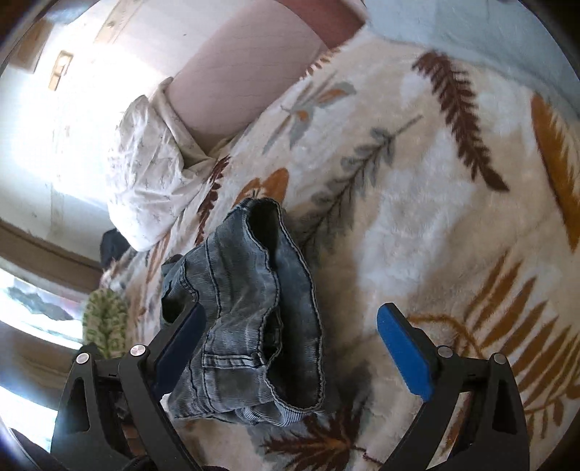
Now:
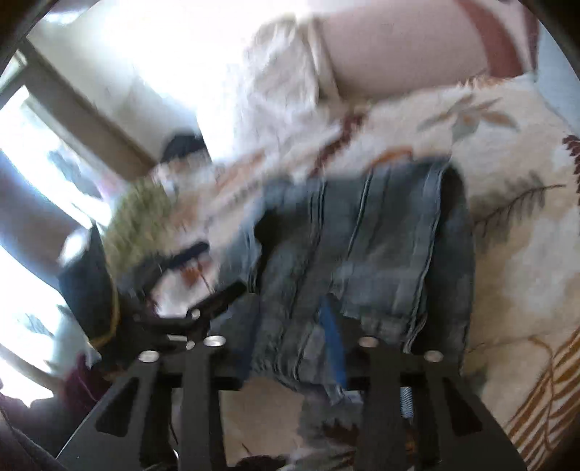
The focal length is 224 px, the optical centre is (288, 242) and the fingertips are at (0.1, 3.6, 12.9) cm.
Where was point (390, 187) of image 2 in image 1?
[223, 247]
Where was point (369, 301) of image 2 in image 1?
[231, 348]
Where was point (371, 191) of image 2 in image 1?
[211, 258]
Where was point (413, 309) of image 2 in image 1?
[256, 346]
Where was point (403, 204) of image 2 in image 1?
[240, 254]
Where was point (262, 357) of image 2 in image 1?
[194, 405]
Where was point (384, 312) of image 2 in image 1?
[240, 353]
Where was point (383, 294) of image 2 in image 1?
[237, 339]
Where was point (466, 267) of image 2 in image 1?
[304, 285]
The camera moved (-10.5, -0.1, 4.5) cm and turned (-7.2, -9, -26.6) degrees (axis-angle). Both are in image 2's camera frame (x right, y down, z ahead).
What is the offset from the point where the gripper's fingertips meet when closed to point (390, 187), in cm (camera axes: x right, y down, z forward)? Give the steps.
Match in image 1: (223, 247)
Lens distortion: too large to triangulate
Depth by eye ≈ 16.1 cm
Right of the camera ≈ 8.1 cm
Down from the camera ≈ -4.3 cm
From the fingertips = (right, down, depth) - fingertips = (8.1, -4.3, 16.1) - (0.1, 3.6, 12.9) = (8.0, -7.9, 3.2) cm
Would the fingertips close on that exact spot? no
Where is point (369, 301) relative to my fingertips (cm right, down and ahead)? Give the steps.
Match in image 1: (231, 348)
Lens distortion: too large to triangulate
Depth by eye ≈ 14.0 cm
Right of the camera ≈ 5.5 cm
Down from the camera ≈ 4.0 cm
From the fingertips = (right, down, depth) - fingertips = (5.5, 4.0, 14.0) - (0.1, 3.6, 12.9) = (5.4, 0.4, 1.1) cm
Would the fingertips close on that exact spot? no
